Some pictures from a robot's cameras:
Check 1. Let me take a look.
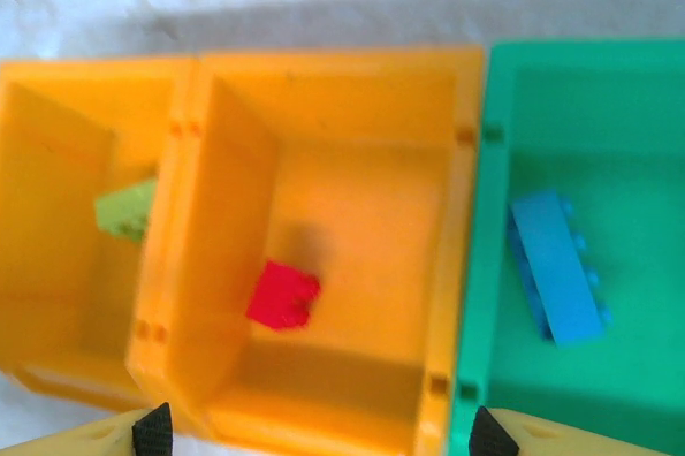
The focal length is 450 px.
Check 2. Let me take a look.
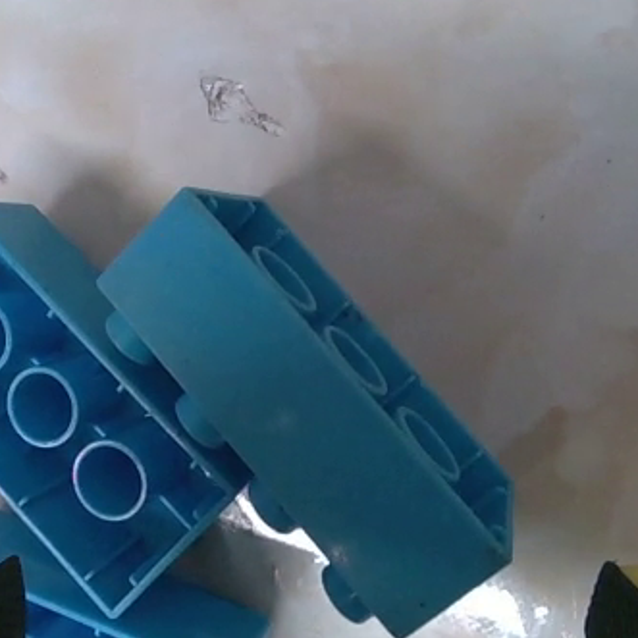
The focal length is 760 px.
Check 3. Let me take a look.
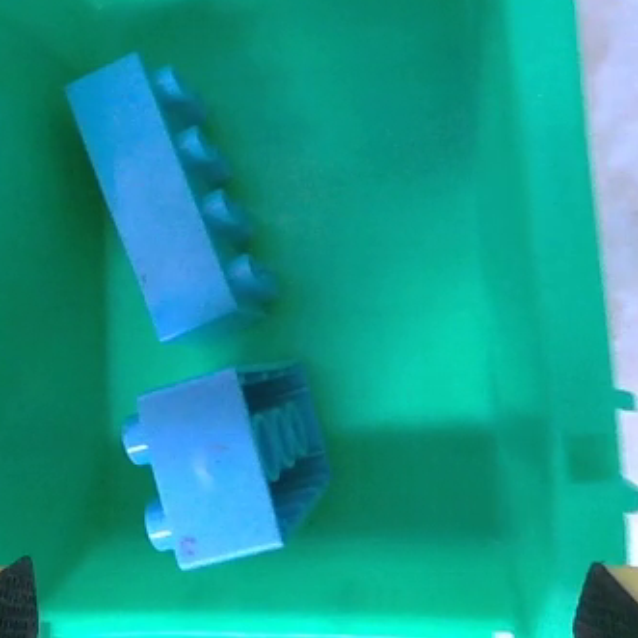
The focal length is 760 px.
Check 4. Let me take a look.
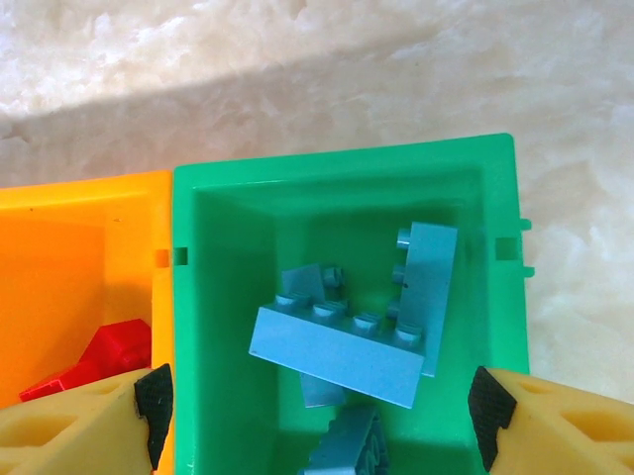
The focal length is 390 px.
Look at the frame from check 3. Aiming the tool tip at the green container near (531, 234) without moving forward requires 3 cm to the right and 4 cm up.
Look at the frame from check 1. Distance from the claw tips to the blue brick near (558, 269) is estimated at 14 cm.
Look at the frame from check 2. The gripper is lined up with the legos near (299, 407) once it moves 0 cm to the left and 2 cm up.
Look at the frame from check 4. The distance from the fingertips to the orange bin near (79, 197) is 13 cm.
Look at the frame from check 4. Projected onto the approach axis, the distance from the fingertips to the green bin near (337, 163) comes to 6 cm.
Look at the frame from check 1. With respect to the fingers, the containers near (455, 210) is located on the right.
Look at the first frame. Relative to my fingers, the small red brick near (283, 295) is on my left.
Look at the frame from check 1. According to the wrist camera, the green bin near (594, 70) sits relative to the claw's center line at 6 cm up.
